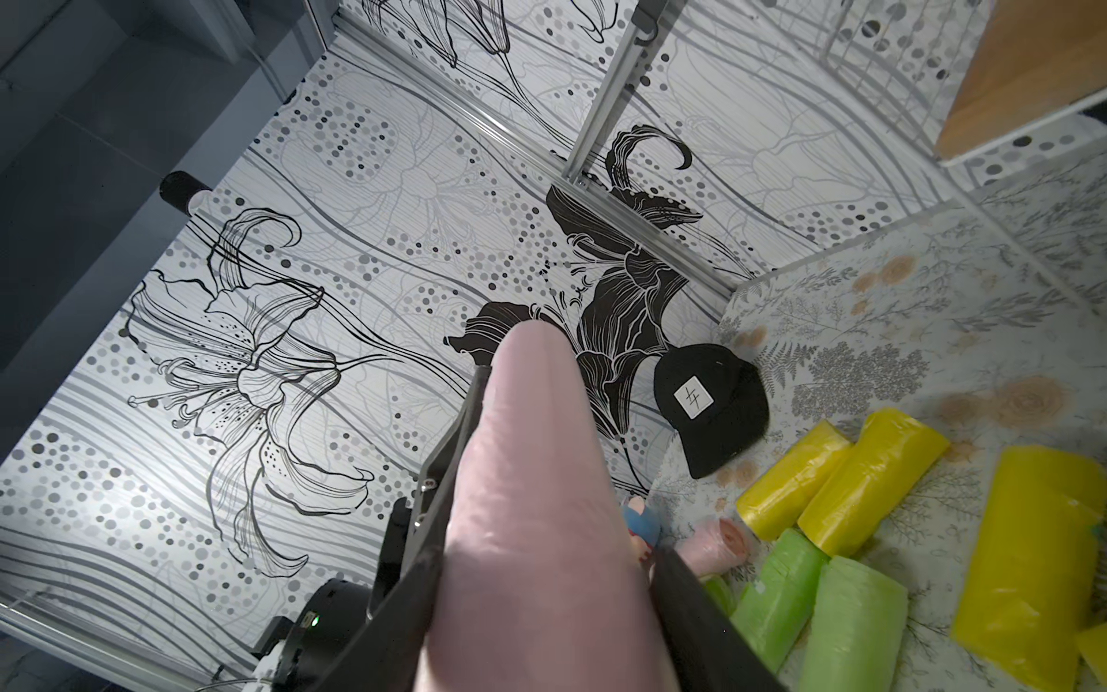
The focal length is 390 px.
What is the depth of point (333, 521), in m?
0.672
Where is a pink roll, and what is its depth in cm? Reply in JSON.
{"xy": [716, 549], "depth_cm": 45.9}
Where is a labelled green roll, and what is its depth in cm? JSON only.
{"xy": [770, 616], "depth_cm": 36.3}
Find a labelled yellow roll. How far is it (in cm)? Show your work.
Pixel: (774, 500)
Edge pixels: (749, 527), (843, 436)
Apparent span = sqrt((843 - 749)^2 + (527 - 436)^2) = 131 px
Physical span ≈ 13.4 cm
Depth = focal length * physical span / apparent span = 390 * 13.4 / 131 = 39.9 cm
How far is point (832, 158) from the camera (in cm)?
52.4
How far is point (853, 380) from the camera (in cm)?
45.7
